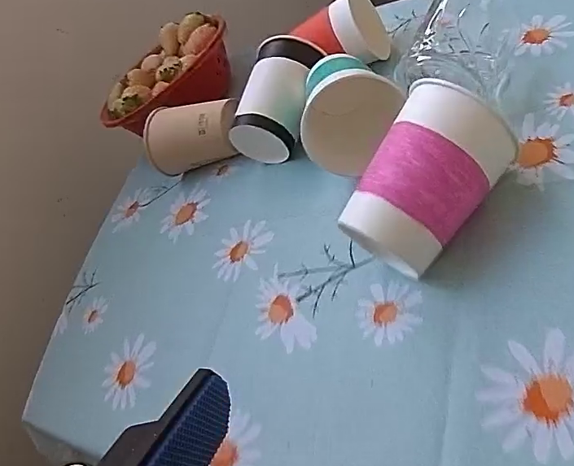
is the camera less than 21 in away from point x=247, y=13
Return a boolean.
false
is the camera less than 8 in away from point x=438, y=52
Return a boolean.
false
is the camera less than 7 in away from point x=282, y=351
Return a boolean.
false
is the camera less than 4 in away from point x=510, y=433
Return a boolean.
false
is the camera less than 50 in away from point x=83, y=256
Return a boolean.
true
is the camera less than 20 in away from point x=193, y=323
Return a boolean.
true
